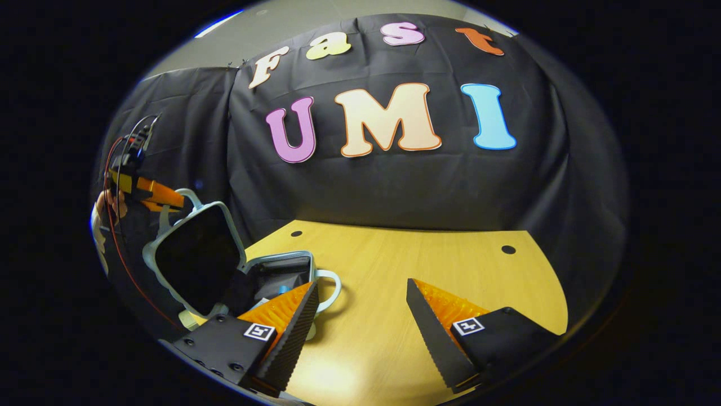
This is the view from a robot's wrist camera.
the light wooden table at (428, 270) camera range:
46 cm
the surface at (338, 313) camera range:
36 cm
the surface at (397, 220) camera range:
71 cm
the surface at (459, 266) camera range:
44 cm
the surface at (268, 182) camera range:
88 cm
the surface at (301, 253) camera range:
50 cm
